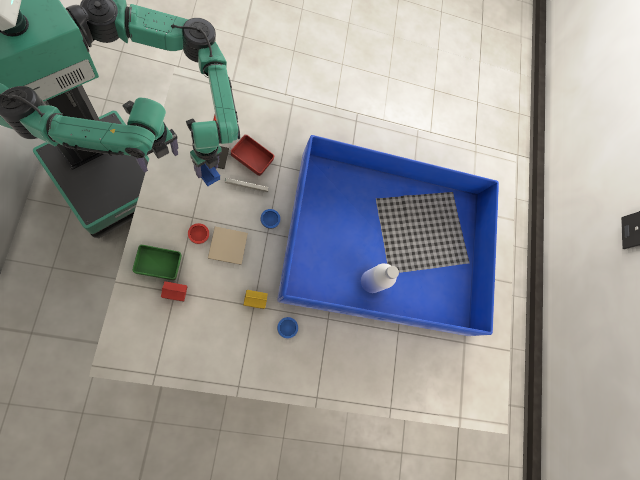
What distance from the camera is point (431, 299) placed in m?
1.574

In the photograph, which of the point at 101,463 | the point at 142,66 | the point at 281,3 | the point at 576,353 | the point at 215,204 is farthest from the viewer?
the point at 281,3

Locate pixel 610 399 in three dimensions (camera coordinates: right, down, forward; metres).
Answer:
(1.296, 0.711, 1.993)

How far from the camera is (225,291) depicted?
4.713 feet

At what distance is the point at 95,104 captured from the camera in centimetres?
230.0

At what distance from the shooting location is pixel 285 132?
1.616 meters

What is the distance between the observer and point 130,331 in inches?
53.03

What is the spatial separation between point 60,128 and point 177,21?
467mm

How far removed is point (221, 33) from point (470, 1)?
67.44 inches

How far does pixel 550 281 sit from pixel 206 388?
6.645 feet

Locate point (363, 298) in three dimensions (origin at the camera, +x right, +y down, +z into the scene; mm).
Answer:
(148, 199, 1520)

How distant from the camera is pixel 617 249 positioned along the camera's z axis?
2.118 metres

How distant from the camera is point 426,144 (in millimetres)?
1737

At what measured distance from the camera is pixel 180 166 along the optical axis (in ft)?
4.926

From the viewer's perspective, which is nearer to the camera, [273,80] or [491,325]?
[491,325]

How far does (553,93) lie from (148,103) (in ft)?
8.908

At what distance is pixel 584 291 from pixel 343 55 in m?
1.879

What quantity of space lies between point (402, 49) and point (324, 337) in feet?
6.857

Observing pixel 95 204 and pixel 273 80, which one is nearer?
pixel 95 204

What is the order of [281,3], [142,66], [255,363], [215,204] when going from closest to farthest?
[255,363] < [215,204] < [142,66] < [281,3]

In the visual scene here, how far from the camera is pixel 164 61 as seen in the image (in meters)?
2.441

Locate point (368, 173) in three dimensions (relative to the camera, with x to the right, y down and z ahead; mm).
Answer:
(178, -244, 1637)
